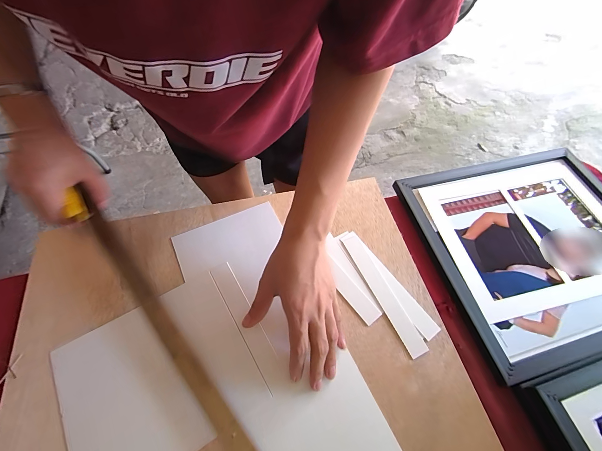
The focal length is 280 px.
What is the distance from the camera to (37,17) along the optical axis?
0.674 ft

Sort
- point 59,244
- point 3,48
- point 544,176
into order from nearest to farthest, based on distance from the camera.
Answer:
1. point 3,48
2. point 59,244
3. point 544,176

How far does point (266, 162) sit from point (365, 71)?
31.0cm

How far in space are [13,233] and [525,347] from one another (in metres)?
1.805

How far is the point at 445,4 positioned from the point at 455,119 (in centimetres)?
182.1

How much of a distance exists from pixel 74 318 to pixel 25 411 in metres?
0.096

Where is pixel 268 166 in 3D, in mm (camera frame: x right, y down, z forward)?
(-63, -115, 540)

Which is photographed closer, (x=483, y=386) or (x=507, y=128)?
(x=483, y=386)

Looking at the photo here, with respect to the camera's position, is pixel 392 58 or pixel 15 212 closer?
pixel 392 58

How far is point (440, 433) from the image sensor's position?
1.009 ft

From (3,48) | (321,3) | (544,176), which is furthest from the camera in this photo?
(544,176)

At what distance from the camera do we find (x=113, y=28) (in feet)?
0.617

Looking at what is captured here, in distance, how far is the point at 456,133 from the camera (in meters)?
1.649

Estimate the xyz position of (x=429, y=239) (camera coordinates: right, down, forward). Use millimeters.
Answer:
(194, 21, 416)

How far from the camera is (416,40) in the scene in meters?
0.240

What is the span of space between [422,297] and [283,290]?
0.205 meters

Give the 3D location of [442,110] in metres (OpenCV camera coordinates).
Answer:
(0.910, -0.743, 1.781)

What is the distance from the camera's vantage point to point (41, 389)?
0.302 metres

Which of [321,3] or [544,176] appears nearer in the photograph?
[321,3]

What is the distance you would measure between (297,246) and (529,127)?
7.193 feet

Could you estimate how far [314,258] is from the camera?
1.028 ft

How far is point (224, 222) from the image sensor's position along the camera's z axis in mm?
421

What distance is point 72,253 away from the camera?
1.243 ft
